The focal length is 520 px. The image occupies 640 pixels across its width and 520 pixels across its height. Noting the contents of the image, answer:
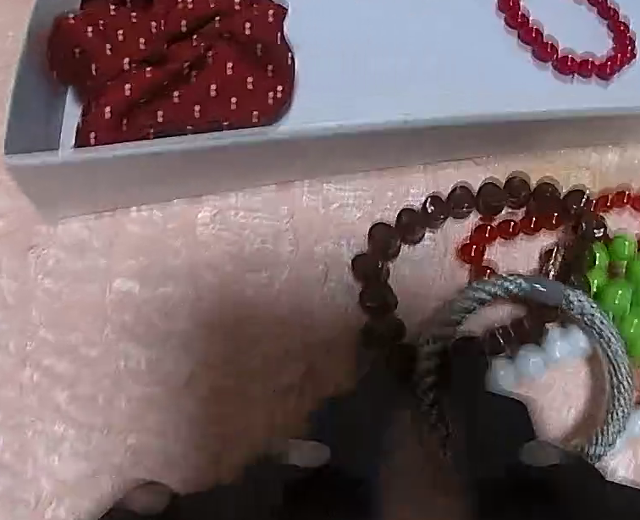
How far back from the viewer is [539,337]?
130mm

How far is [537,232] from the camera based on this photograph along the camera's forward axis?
0.484ft

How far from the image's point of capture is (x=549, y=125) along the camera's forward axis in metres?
0.141

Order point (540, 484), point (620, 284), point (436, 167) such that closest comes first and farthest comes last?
point (540, 484)
point (620, 284)
point (436, 167)

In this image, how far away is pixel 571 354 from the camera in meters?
0.130

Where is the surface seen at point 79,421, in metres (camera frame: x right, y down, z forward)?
(-0.065, 0.042, 0.124)

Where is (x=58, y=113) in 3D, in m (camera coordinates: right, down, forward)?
(-0.091, -0.047, 0.158)

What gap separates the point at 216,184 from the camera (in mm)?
143

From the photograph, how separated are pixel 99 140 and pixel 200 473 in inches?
3.56

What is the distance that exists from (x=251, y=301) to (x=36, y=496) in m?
0.083

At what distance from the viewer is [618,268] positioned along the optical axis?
0.135 meters

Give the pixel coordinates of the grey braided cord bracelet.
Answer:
(594, 347)

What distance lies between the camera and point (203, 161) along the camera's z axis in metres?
0.131

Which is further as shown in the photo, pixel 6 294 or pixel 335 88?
pixel 335 88

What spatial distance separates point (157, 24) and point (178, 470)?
124 mm

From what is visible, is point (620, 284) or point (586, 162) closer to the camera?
point (620, 284)

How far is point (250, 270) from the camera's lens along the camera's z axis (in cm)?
14.2

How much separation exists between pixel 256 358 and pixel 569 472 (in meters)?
0.083
